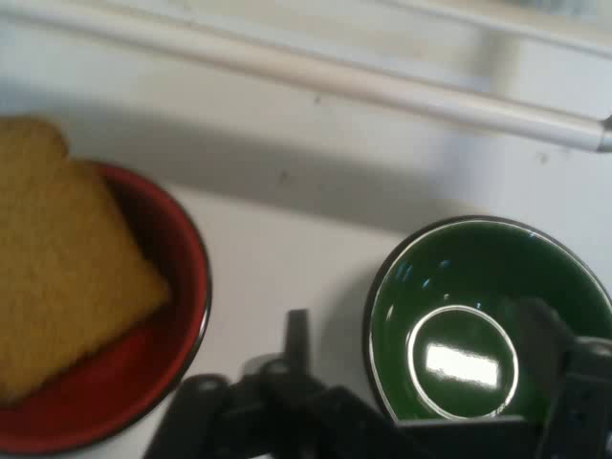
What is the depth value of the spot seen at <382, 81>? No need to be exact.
approx. 29cm
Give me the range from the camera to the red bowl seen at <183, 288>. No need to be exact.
approx. 33cm
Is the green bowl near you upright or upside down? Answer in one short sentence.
The green bowl is upright.
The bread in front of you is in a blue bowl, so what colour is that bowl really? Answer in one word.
Red
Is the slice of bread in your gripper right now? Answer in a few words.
No, not the bread
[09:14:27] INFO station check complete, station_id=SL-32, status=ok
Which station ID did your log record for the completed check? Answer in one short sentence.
The station ID in the log is SL-32.
